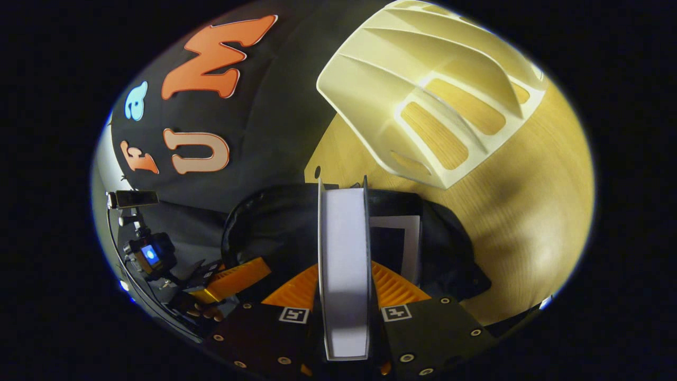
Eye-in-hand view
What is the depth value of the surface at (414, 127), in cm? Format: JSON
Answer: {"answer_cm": 26.3}
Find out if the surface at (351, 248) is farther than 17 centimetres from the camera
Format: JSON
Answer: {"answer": false}
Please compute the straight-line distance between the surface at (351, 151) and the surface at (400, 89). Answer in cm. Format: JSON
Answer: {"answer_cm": 24.2}
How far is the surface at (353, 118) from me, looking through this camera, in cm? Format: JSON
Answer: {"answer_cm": 19.5}
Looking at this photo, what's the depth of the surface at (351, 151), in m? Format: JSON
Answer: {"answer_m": 0.464}
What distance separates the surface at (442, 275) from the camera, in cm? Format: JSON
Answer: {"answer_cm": 16.1}
